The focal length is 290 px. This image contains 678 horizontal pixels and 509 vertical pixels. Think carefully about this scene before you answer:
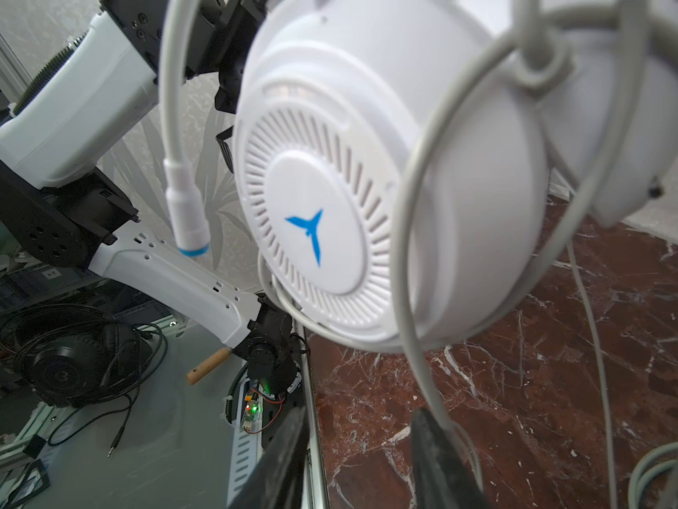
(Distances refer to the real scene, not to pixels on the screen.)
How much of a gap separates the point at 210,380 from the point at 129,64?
49.9 centimetres

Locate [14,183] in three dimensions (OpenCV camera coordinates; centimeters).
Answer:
(-30.1, -6.2, 28.5)

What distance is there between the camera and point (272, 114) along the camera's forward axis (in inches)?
3.19

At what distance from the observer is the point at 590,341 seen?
407 millimetres

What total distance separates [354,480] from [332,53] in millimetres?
431

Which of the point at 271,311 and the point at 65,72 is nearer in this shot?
the point at 65,72

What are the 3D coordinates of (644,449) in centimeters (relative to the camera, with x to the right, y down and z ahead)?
(34.1, 20.2, 29.7)

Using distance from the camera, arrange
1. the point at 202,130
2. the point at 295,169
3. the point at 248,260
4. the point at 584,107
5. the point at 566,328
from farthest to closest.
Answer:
the point at 248,260
the point at 202,130
the point at 566,328
the point at 295,169
the point at 584,107

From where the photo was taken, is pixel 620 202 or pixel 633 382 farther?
pixel 633 382

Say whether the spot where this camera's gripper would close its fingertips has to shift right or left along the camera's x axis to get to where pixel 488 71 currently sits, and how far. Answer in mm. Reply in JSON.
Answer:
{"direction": "right", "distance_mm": 25}

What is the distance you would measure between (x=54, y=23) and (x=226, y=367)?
2.021ft

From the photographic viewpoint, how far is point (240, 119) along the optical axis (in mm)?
91

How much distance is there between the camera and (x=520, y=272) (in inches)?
2.78

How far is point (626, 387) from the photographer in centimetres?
34.7

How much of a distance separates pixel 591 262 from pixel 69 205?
0.795 m

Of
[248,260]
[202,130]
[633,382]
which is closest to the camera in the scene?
[633,382]

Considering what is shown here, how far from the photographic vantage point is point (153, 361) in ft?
2.149

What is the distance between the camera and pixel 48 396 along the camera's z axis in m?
0.552

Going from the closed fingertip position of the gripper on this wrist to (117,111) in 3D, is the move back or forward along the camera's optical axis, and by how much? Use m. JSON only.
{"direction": "forward", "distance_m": 0.169}

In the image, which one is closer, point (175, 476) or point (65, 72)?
point (65, 72)

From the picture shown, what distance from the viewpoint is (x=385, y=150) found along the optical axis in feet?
0.197

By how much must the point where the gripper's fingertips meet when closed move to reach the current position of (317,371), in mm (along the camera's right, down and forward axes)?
(-41, 144, 419)

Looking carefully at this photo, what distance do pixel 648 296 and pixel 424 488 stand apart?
59.6cm

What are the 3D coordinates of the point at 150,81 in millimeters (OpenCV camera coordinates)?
(-154, -133, 246)

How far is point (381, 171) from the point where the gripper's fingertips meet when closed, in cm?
7.5

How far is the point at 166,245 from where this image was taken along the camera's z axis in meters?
0.388

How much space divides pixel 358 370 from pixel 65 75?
477 mm
